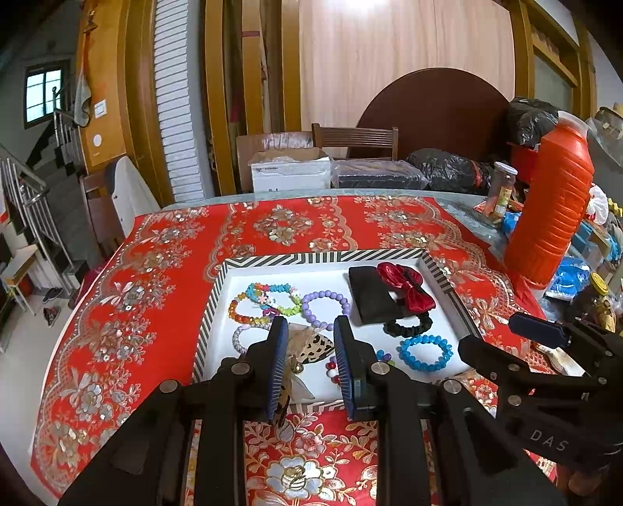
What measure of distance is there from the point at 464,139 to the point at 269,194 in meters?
1.166

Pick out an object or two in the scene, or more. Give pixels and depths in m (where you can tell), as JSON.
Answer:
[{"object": "blue bead bracelet", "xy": [424, 368]}, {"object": "purple bracelet", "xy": [325, 294]}, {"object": "leopard-print bow clip", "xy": [313, 346], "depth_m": 0.268}, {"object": "glass jar", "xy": [502, 190]}, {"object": "tall orange thermos", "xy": [549, 202]}, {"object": "striped-rim white tray", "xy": [323, 258], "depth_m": 0.369}]

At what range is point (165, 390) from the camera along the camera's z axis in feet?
0.203

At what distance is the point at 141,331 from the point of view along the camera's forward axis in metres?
0.280

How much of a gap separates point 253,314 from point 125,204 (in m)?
1.032

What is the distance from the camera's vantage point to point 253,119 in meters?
0.931

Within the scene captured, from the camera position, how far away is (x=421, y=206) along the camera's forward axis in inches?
23.48

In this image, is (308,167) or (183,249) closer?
(183,249)

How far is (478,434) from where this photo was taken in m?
0.043

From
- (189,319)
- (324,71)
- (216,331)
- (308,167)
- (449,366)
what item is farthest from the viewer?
(324,71)

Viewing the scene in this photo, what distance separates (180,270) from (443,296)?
1.468ft

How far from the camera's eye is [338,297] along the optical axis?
1.085 ft

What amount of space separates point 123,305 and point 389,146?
109.8cm

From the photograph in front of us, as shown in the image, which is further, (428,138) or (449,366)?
(428,138)

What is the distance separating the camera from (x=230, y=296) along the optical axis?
1.107ft

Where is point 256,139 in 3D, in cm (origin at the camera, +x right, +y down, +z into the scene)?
(-24.8, -54.3, 95.3)

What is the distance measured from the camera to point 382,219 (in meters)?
0.532

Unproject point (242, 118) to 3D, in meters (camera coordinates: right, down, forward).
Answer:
(-0.336, -0.695, 0.982)
